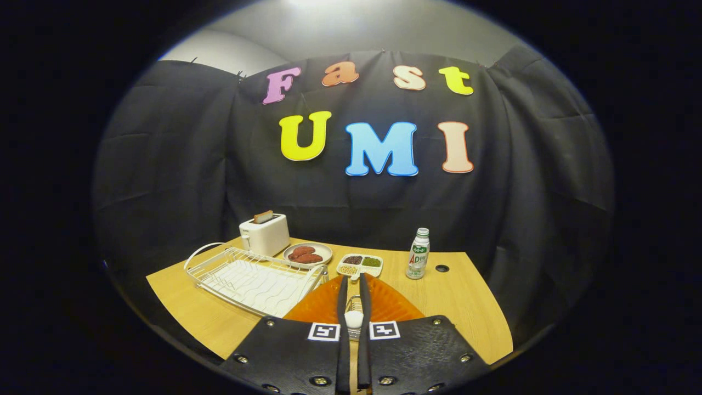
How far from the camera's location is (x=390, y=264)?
628mm

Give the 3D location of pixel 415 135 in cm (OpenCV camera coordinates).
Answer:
(27.2, -36.1, 73.5)

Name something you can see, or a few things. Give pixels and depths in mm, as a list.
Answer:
- white toaster (265, 235): 612 mm
- little divided tray (360, 265): 598 mm
- small bottle (418, 253): 494 mm
- tabletop (466, 307): 336 mm

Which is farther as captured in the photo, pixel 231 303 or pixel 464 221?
pixel 464 221

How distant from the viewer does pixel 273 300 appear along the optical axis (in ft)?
1.259

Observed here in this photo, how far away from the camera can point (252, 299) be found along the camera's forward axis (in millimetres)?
366

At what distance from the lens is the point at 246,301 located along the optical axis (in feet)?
1.150

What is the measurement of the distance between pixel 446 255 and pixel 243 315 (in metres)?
0.767

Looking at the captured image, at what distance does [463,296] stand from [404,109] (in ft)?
2.900

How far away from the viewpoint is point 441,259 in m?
0.634

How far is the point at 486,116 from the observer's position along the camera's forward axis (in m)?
0.623

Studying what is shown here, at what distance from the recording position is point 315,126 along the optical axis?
2.623 ft

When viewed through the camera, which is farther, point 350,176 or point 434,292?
point 350,176

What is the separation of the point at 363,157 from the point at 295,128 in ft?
1.328

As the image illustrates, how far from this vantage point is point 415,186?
2.578ft

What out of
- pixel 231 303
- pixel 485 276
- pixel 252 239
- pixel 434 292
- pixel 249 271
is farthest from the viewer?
pixel 485 276

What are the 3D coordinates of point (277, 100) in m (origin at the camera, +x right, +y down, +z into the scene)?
(-0.446, -0.676, 0.782)

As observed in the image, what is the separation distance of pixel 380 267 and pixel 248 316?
45.8cm
